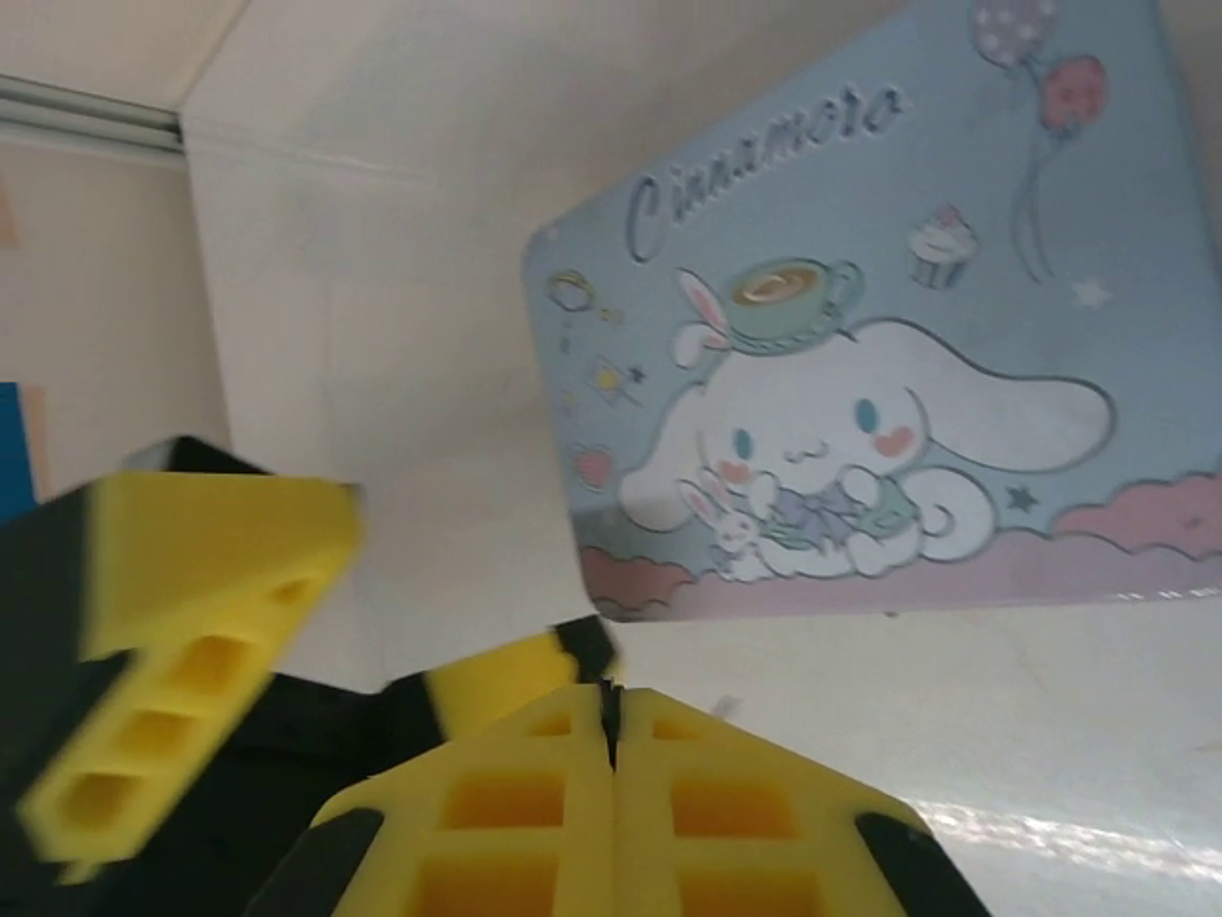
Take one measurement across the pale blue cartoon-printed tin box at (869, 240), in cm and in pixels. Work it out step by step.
True size ≈ 12.8 cm
Endpoints: (861, 39), (886, 608)
Apparent size = √((886 - 861)² + (608 - 39)²) = 570 px
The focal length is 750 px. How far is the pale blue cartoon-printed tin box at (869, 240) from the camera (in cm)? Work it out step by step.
Distance = focal length · true size / apparent size = 750 · 12.8 / 570 = 16.8 cm
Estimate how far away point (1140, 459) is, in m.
0.137
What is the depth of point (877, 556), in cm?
17.5
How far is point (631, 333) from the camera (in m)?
0.219
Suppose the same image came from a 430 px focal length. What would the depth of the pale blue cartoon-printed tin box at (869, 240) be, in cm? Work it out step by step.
Distance = focal length · true size / apparent size = 430 · 12.8 / 570 = 9.7 cm
